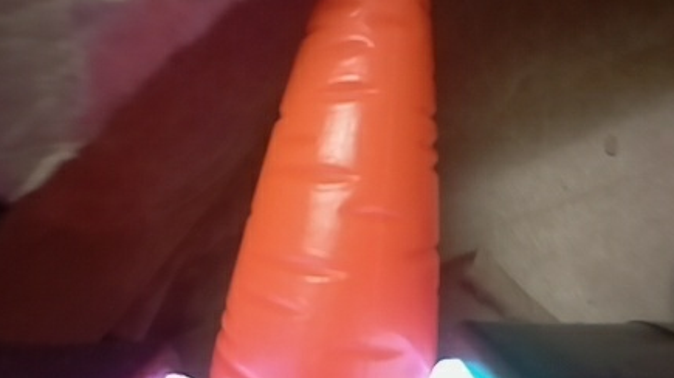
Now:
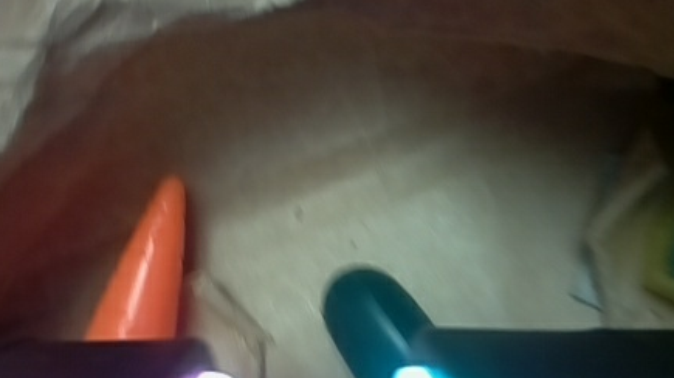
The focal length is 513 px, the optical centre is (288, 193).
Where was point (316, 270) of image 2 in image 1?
[654, 234]
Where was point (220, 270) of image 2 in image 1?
[488, 245]
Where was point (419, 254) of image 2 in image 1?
out of view
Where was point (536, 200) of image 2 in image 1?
out of view
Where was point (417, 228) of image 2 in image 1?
out of view
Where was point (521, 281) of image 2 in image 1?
out of view
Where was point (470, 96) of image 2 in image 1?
out of view
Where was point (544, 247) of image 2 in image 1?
out of view
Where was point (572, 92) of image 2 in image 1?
out of view
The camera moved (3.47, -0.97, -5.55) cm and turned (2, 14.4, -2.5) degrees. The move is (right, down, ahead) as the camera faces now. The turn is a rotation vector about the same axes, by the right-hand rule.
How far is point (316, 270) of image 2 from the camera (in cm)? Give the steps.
In image 1: (654, 234)
Lens distortion: too large to triangulate
Depth ≈ 16.0 cm
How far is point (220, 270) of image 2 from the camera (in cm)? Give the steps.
In image 1: (488, 245)
Lens distortion: small
Without the rotation = (488, 245) rotated by (-2, -14.4, 2.5) degrees = (348, 265)
Parallax in x = 348 − 220 = 128 px
Pixels from centre = 348 − 288 = 60 px
Depth = (focal length × move right − pixels from centre × move ahead) ÷ parallax = (513 × 3.47 − 60 × (-5.55)) ÷ 128 = (1780.11 − (-333)) ÷ 128 = 2113.11 ÷ 128 = 16.5 cm
